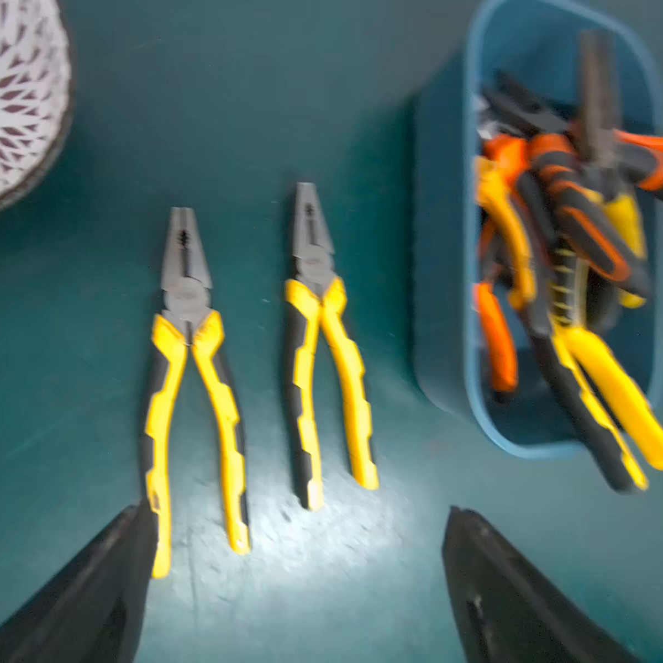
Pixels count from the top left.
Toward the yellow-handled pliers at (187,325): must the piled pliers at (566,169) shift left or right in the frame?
left

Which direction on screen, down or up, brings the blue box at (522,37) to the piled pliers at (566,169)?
down

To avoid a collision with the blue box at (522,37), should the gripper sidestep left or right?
left

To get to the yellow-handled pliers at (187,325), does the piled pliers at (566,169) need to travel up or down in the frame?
down

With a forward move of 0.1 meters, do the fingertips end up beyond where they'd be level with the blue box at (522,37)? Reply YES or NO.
NO

